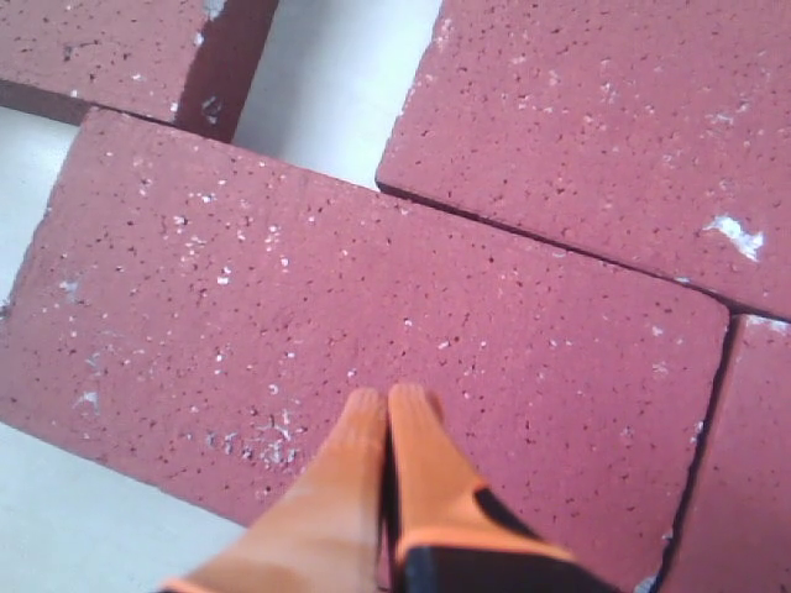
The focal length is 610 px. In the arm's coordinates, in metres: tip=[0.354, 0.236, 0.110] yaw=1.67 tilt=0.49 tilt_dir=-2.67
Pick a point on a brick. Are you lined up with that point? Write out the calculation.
Brick: pixel (619, 130)
Where the gripper would land: (433, 394)
Gap right in the picture ≈ 0.060 m
Gap up in the picture ≈ 0.088 m
Picture right, in the arm's axes = (cos(yaw), sin(yaw)) = (cos(1.67), sin(1.67)) = (-0.099, 0.995)
Picture up, in the arm's axes = (-sin(yaw), cos(yaw)) = (-0.995, -0.099)
Move = gap right × picture right + gap up × picture up = 0.060 × (-0.099, 0.995) + 0.088 × (-0.995, -0.099) = (-0.093, 0.051) m
New position = tip + move = (0.354, 0.236) + (-0.093, 0.051) = (0.261, 0.287) m
Length of the move = √((-0.093)² + 0.051²) = 0.106 m
Lined up (within 0.02 m)? 0.106 ≥ 0.02, so no
